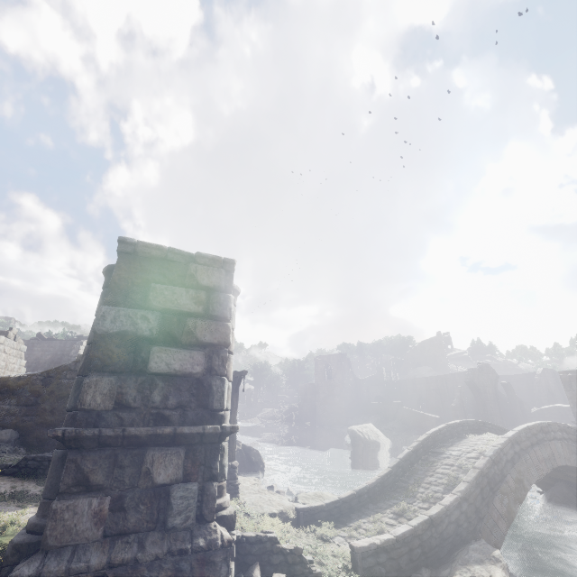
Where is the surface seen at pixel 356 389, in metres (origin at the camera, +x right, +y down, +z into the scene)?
(11.90, 17.73, 50.44)

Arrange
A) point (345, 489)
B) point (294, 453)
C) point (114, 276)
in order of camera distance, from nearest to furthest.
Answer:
point (114, 276), point (345, 489), point (294, 453)

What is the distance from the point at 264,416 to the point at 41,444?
48.5 m

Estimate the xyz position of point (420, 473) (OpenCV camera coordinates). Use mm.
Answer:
(5819, 8163, 12711)

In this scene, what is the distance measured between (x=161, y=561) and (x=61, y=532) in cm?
156

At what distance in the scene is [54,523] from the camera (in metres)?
4.34

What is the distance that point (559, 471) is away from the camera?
1381cm

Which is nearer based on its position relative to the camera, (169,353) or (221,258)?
(169,353)

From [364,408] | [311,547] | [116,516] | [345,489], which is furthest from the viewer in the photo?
[364,408]

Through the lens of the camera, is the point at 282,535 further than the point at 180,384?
Yes

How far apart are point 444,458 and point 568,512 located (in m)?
6.93

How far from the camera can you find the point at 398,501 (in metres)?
11.6

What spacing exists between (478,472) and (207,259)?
11.7m

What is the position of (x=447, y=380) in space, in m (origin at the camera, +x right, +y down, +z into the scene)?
(24.39, 14.16, 44.22)

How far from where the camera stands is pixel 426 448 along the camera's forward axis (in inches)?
554

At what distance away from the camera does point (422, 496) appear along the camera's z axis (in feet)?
37.1

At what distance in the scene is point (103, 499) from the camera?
4.67 metres

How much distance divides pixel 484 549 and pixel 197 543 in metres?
8.46

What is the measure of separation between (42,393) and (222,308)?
13.3m

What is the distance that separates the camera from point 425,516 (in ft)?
29.6

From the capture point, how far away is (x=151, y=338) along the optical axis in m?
5.80

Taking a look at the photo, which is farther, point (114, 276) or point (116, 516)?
point (114, 276)

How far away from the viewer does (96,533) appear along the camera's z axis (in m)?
4.50
